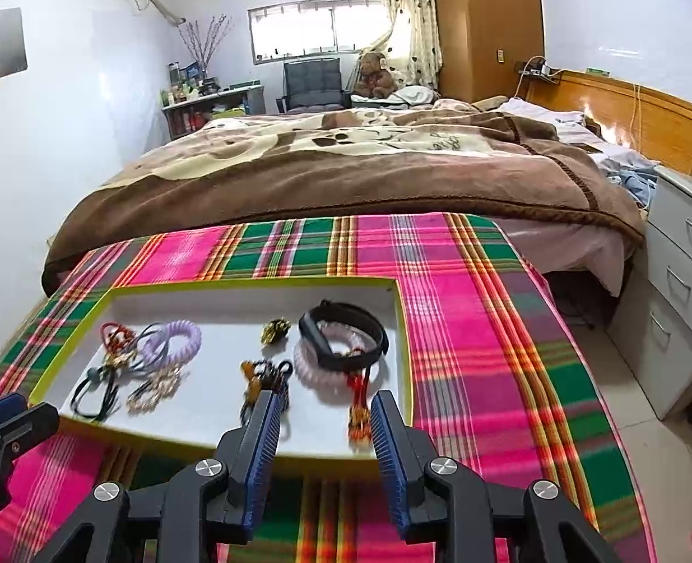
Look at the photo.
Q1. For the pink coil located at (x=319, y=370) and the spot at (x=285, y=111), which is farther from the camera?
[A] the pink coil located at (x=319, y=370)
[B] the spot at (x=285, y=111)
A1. [B]

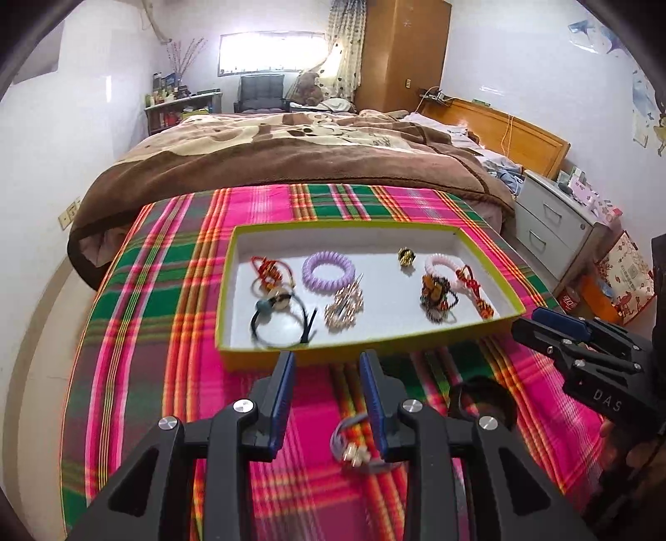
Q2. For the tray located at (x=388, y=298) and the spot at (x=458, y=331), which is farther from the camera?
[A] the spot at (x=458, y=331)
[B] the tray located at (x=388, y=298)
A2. [B]

